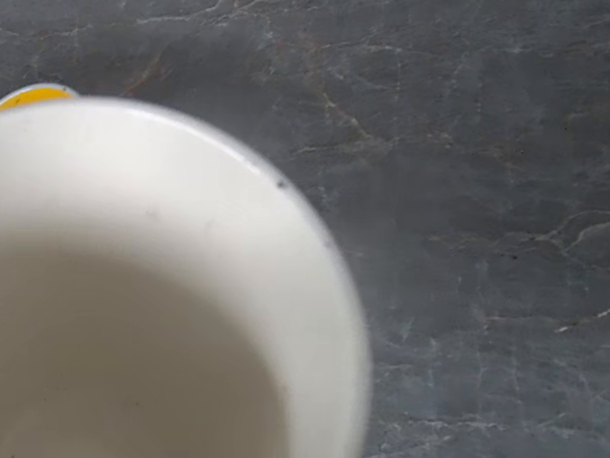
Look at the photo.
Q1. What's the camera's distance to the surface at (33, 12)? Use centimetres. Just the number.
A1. 48.2

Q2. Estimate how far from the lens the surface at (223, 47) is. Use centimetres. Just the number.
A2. 43.3

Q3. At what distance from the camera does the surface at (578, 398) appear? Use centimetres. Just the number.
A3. 31.8

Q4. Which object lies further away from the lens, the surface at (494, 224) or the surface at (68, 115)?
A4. surface at (494, 224)

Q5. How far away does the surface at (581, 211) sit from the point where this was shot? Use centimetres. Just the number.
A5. 35.5

